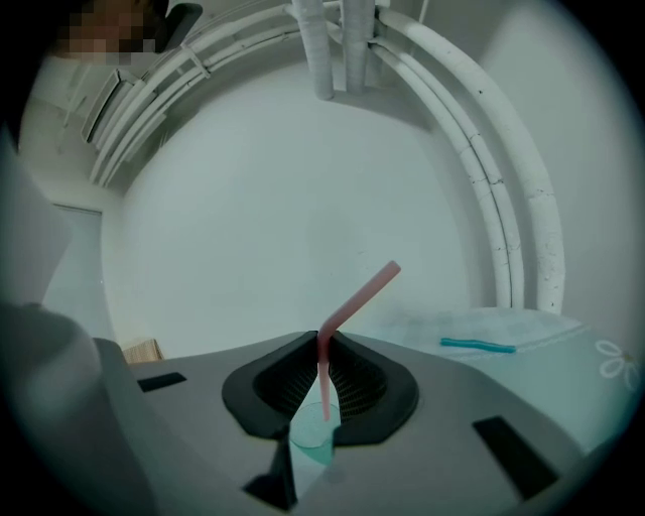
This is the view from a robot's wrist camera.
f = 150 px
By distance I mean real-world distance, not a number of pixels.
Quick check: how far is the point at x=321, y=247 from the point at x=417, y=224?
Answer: 46.2 centimetres
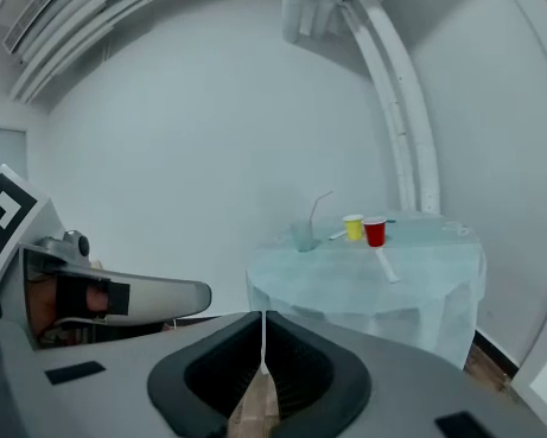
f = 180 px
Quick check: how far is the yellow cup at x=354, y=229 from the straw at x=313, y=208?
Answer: 56.5 centimetres
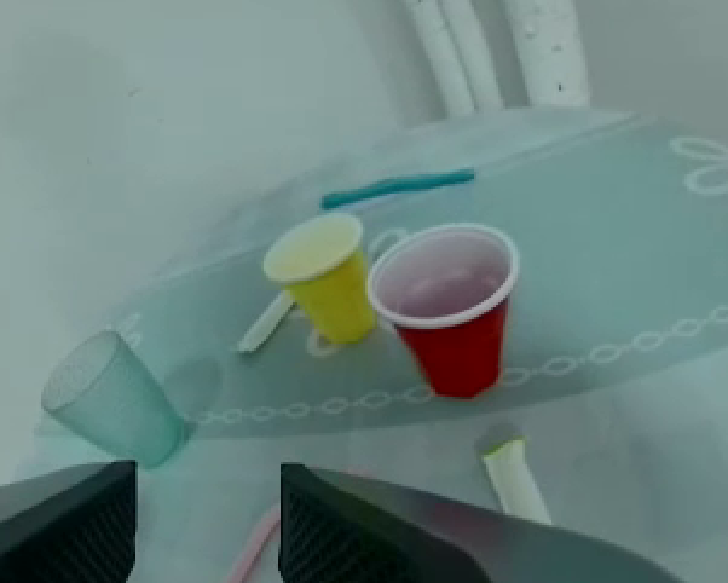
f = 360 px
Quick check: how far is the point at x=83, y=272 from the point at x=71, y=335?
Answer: 16.1 centimetres
